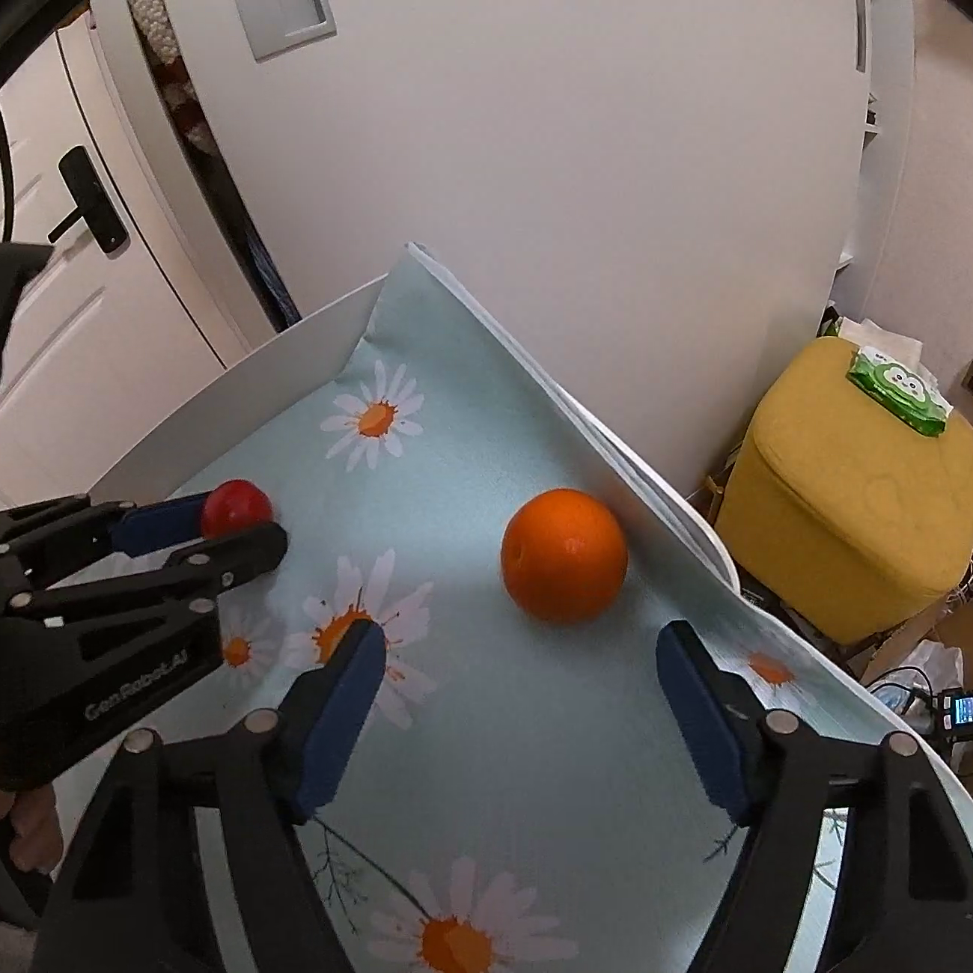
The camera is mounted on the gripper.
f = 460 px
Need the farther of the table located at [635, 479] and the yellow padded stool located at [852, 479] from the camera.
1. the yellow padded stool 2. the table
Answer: 1.
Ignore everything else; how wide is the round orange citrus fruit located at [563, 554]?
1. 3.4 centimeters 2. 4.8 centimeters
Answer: 1.
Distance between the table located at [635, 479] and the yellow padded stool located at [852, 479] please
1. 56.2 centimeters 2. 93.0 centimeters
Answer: 1.
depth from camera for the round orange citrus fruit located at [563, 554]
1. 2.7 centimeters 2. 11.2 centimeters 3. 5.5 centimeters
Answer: 2.
